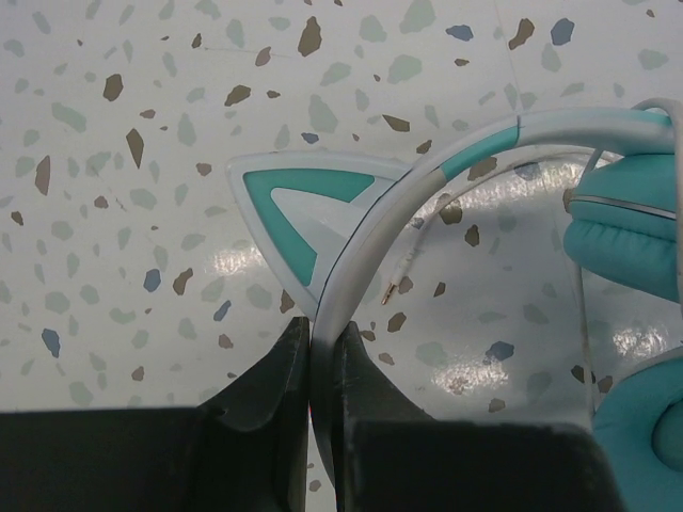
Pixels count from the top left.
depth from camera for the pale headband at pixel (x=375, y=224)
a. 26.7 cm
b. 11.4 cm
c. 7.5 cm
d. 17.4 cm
b

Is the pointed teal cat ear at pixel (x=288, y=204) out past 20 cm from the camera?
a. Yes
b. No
b

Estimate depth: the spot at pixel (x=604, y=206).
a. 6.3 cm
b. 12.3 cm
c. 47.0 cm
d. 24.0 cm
b

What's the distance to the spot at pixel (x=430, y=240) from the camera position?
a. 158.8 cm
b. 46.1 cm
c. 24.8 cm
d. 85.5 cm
c

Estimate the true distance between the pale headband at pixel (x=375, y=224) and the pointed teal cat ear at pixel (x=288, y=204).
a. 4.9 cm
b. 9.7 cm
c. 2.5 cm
c

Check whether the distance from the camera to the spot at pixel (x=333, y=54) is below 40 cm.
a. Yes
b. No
a

